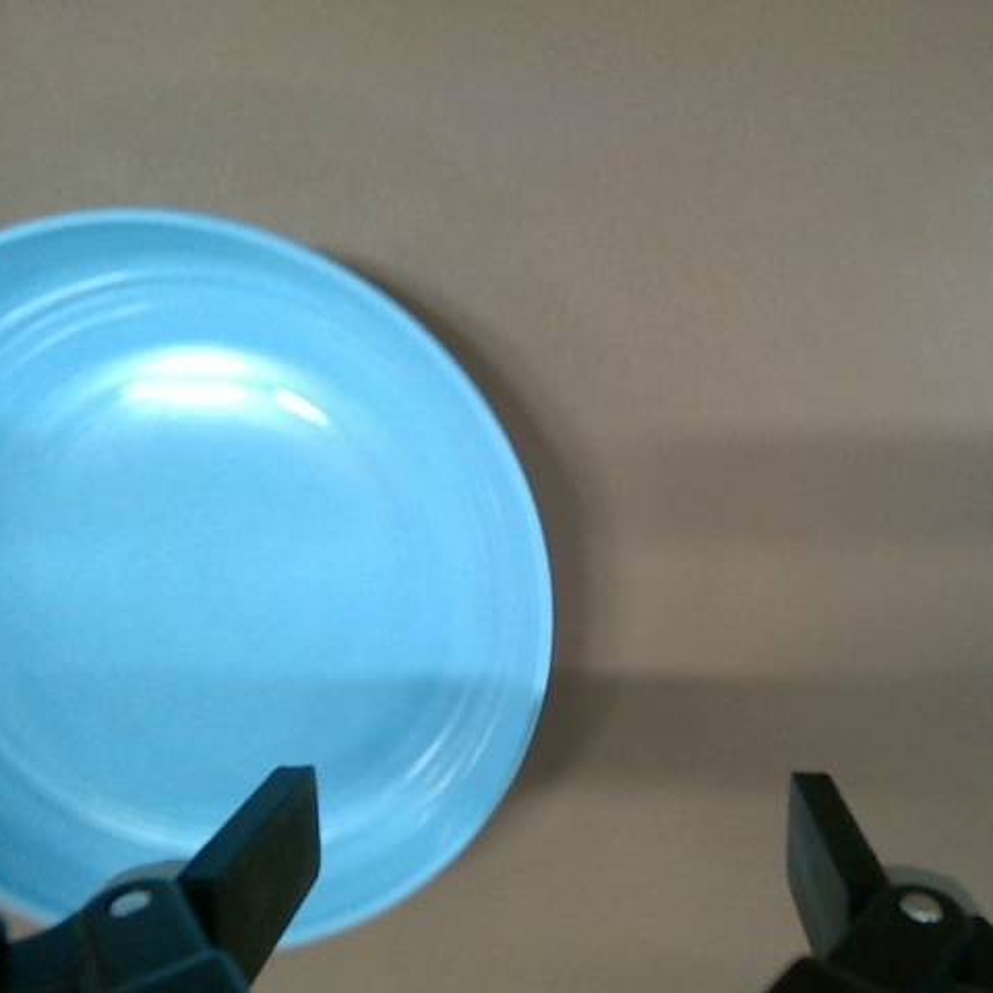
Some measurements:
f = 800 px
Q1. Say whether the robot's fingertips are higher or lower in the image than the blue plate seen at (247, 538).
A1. lower

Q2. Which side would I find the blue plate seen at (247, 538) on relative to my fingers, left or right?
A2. left

